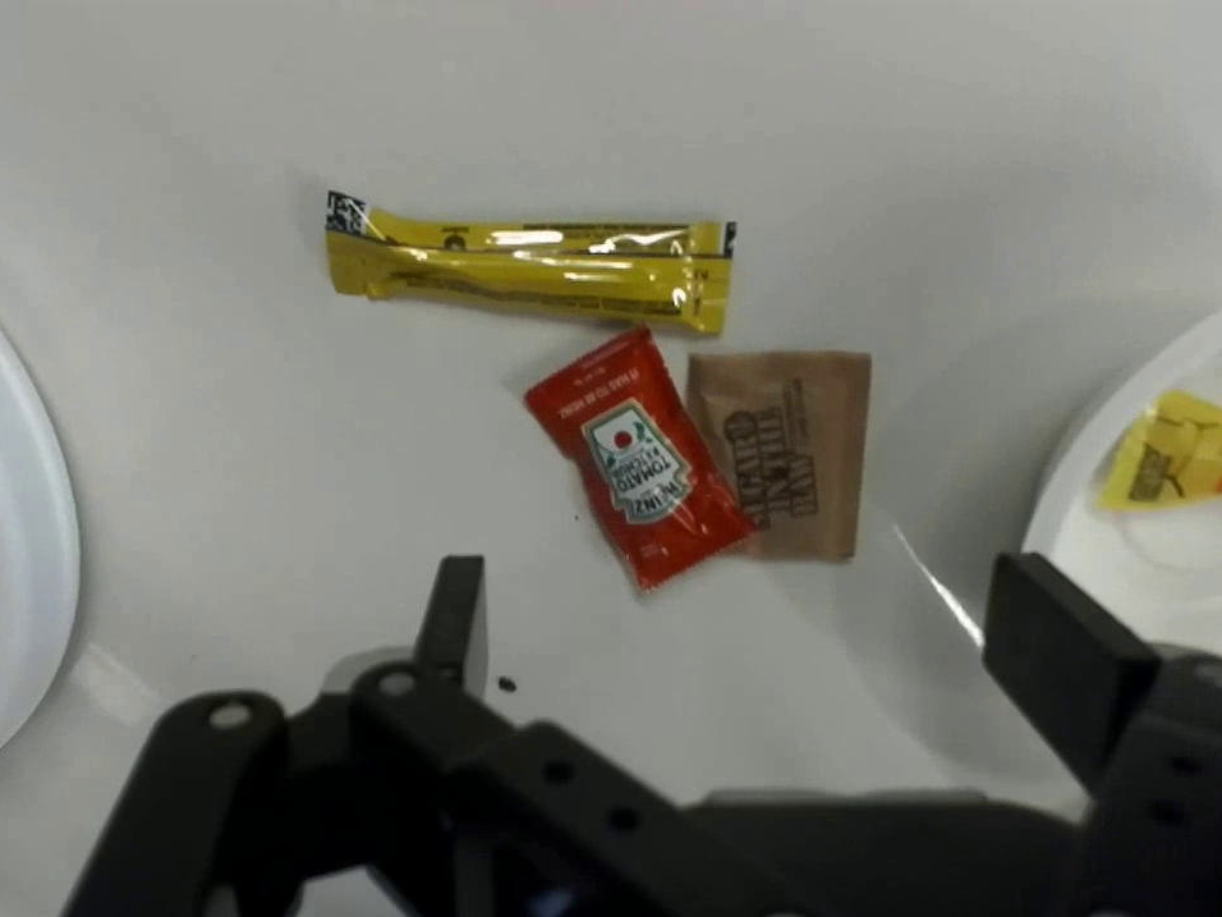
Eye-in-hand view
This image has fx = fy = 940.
How wide is the red sachet at <607, 407>, so I know how far to open the claw (centimeters)? 3.5
I need the width of the brown sugar sachet at <779, 400>. Use centimeters. 4.3
How much does the red sachet at <607, 407> measure along its longest side (centimeters)? 6.9
Tell me how long the brown sugar sachet at <779, 400> is, end to end. Use centimeters. 6.1
